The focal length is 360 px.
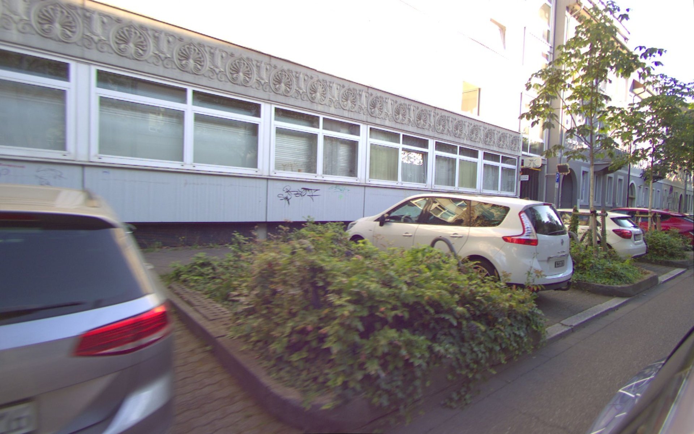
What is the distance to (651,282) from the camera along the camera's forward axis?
7127 mm

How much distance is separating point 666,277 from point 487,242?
19.6 ft

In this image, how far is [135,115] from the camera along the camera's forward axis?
7748mm

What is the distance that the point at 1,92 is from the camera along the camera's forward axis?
647cm

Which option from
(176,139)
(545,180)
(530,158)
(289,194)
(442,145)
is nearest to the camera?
(176,139)

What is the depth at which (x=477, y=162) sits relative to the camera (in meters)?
15.6

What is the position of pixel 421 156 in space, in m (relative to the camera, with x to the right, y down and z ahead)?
(2.98, -2.06, 13.53)

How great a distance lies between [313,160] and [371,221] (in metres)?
3.81

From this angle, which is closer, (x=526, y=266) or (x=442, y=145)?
(x=526, y=266)

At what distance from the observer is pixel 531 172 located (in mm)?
21160

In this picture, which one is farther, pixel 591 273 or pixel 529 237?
pixel 591 273

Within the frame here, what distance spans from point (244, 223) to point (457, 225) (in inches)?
219

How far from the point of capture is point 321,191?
1046cm

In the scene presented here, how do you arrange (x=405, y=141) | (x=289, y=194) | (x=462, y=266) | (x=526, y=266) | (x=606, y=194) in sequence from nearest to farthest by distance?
1. (x=526, y=266)
2. (x=462, y=266)
3. (x=289, y=194)
4. (x=405, y=141)
5. (x=606, y=194)

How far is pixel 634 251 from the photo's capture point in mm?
8942

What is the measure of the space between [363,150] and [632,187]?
93.7 feet

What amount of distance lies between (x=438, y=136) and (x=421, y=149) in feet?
2.92

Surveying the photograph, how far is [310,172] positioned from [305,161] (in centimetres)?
39

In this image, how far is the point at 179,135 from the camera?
27.1 feet

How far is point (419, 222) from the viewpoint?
21.4 feet

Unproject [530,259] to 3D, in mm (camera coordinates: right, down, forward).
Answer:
(2650, 633, 5049)

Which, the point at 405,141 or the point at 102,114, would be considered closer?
the point at 102,114

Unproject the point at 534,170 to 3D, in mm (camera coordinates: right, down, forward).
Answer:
(11241, -2388, 21028)
